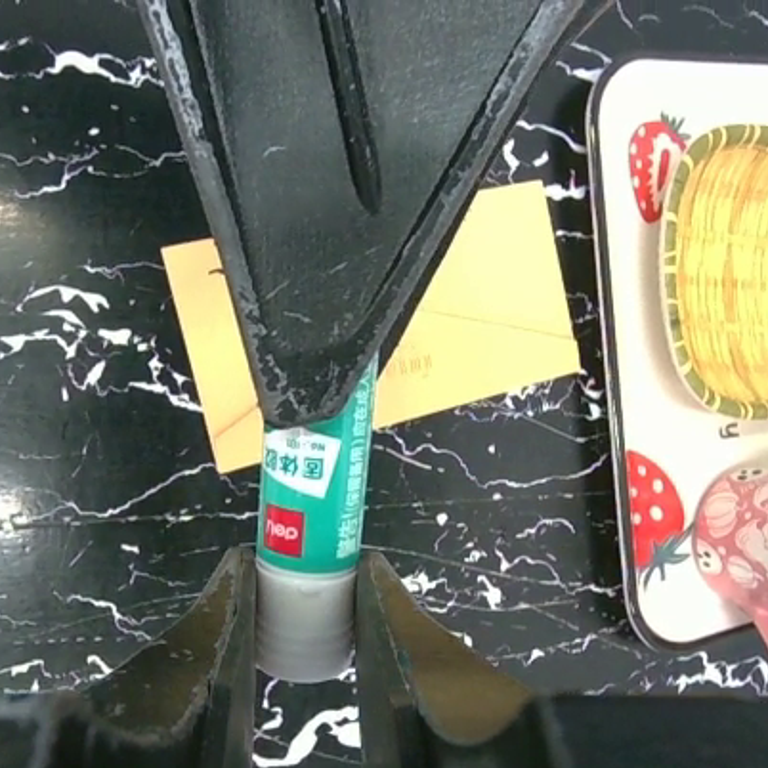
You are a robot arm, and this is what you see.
### How far is the strawberry-print tray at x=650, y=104 laterally from where the fingertips are in cm? A rough figure will do. Positive means right.
20

### Along the gripper's pointing direction, how far is the fingertip plane from the envelope in cm? A rough figure will do.
24

### Suppose you drive the end effector forward by 20 cm. Would you still come up short of the strawberry-print tray?
yes

### Give the lateral move that would center the gripper on the envelope. (in cm) A rough figure will do. Count right as positive.
10

### What is the distance that the fingertips are from the glue stick in cm? A rough figure will do.
3

